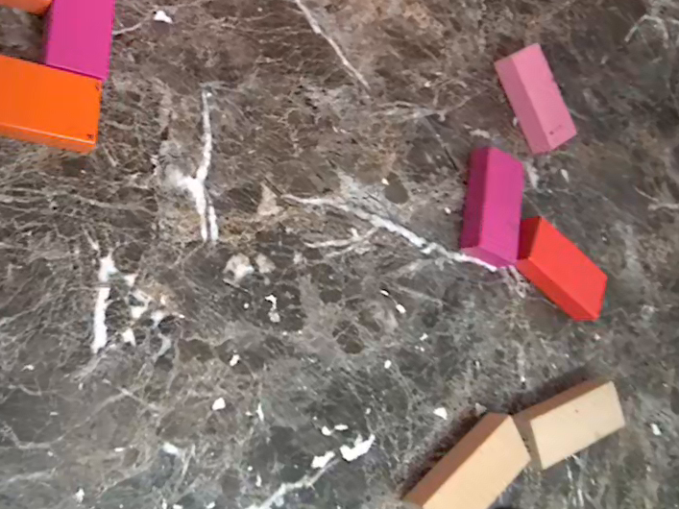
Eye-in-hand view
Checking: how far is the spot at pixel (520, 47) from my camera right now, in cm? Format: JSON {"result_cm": 47.0}
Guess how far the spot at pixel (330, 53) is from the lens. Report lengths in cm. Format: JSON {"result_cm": 36.7}
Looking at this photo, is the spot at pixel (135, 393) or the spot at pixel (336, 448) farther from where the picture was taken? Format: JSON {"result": "spot at pixel (336, 448)"}
